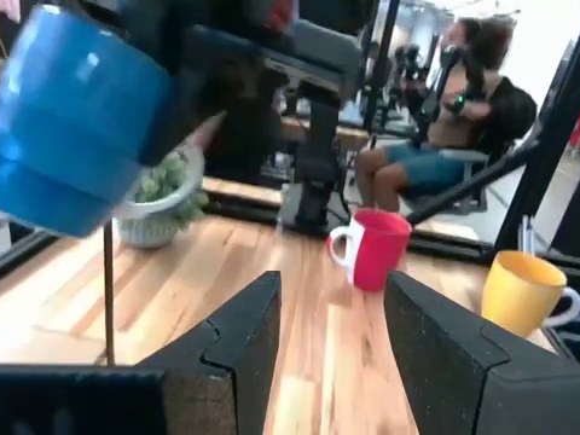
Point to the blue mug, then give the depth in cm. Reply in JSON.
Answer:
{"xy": [71, 121], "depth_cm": 18.9}

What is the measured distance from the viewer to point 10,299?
0.459 meters

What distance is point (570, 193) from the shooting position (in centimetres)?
298.6

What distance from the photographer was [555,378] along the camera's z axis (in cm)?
4.5

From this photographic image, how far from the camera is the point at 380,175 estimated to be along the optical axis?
213.0 centimetres

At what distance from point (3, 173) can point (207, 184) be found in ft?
2.205

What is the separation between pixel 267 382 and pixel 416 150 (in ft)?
7.278

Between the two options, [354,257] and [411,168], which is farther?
[411,168]

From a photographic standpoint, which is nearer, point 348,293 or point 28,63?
point 28,63

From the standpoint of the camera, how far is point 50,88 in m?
0.186

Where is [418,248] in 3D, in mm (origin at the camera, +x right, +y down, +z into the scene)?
(242, 58, 727)

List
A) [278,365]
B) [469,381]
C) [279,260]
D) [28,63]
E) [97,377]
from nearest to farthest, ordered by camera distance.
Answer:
1. [97,377]
2. [469,381]
3. [28,63]
4. [278,365]
5. [279,260]

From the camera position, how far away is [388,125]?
85.40 inches

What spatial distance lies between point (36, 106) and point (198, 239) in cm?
48.1

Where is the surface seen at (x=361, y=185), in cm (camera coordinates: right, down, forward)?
(42.3, -18.8, 229.2)

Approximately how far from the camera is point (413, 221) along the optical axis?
717 millimetres

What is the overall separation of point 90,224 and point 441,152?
83.27 inches

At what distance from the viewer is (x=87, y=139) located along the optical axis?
0.194 metres
